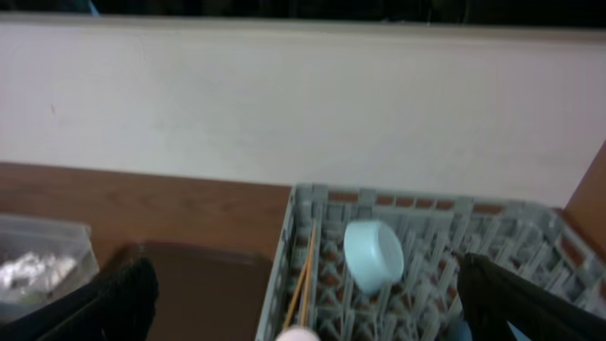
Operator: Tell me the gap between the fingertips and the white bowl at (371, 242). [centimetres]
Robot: 38.3 cm
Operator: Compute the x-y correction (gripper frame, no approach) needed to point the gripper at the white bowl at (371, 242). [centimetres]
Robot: 10.4 cm to the right, 21.8 cm down
